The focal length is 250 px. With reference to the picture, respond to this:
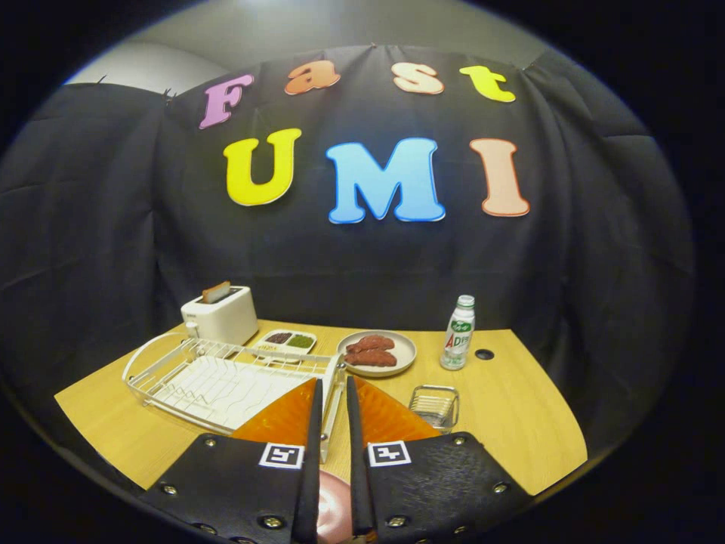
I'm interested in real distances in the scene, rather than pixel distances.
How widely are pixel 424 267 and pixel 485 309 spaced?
0.835ft

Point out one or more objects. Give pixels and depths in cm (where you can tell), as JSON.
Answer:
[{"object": "toaster", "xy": [220, 313], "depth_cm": 53.3}, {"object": "bottle", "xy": [458, 332], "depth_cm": 47.7}, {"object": "bench", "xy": [512, 423], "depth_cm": 29.8}, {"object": "white wire dish rack", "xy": [210, 378]}, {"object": "small wire basket", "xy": [435, 405]}, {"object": "divided dish", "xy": [287, 341], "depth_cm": 62.6}]

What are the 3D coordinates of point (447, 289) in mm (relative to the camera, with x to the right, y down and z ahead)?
(258, 59, 717)

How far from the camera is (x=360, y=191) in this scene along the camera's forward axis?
706 mm

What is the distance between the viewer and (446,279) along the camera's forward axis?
712mm

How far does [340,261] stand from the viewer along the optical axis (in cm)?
75.2

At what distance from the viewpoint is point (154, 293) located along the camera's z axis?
0.802 m

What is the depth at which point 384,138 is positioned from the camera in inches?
26.11

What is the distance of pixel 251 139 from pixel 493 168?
2.725 feet

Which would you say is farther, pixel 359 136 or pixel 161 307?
pixel 161 307

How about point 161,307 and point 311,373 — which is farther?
point 161,307

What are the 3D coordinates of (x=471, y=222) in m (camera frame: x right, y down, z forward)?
(0.324, -0.168, 0.670)

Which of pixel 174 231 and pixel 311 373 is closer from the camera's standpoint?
pixel 311 373

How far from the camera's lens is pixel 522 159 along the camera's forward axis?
60.2 centimetres

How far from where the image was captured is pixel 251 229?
0.771 meters

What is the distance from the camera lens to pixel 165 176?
0.761m

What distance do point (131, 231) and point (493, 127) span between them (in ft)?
4.747

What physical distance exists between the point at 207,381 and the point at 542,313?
1015 millimetres
